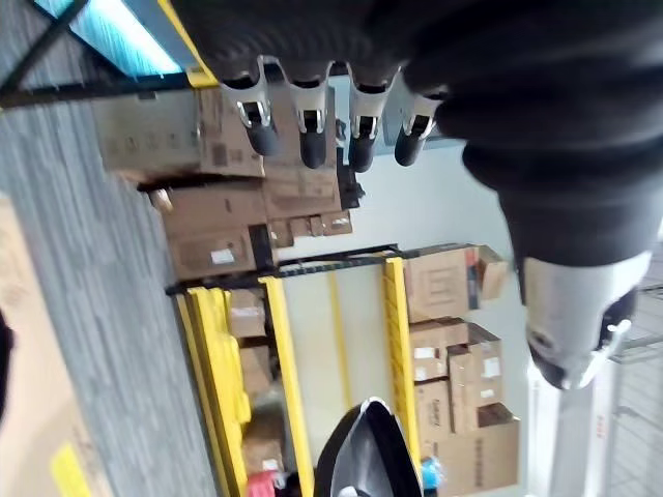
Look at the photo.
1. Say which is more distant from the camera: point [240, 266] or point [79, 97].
point [240, 266]
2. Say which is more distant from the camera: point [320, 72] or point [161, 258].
point [161, 258]
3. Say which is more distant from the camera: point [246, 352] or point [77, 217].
point [246, 352]
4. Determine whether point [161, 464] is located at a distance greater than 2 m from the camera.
no
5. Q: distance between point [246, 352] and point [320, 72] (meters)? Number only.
1.76
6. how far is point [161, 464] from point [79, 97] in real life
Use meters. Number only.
1.36
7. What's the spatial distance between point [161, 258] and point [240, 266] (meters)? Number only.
0.38
